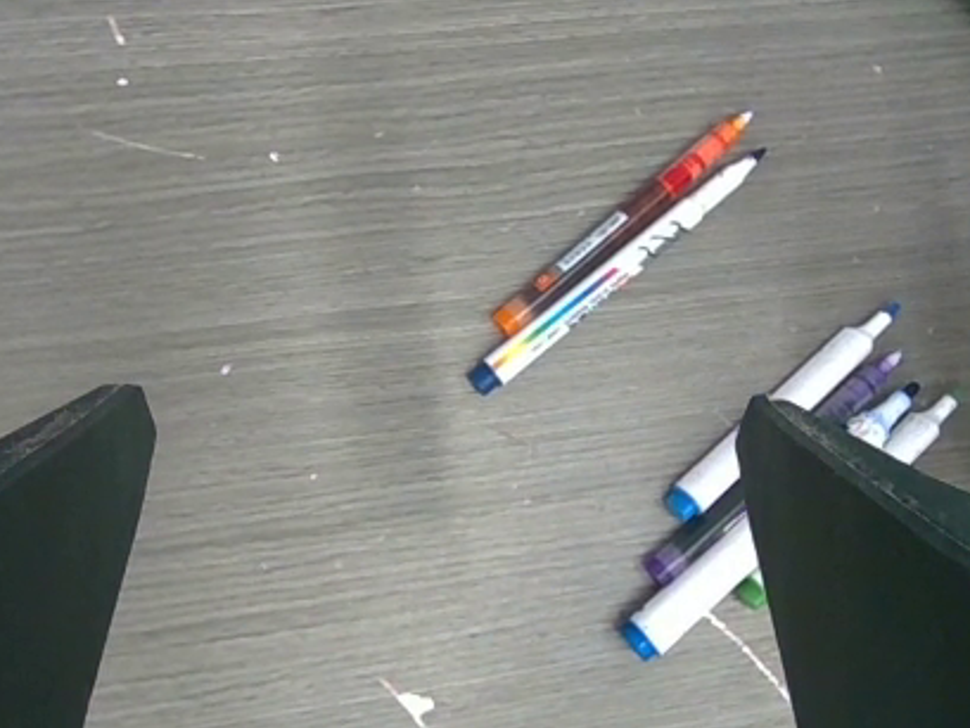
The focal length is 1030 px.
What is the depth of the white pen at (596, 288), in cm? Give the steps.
Actual size ~ 13.2 cm
Edge pixels: (476, 386), (762, 155)
Apparent size = sqrt((762 - 476)**2 + (386 - 155)**2) = 368 px
Distance = focal length * actual size / apparent size = 1030 * 13.2 / 368 = 36.9 cm
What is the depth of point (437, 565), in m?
0.342
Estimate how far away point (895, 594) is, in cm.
9.7
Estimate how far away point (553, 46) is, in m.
0.362
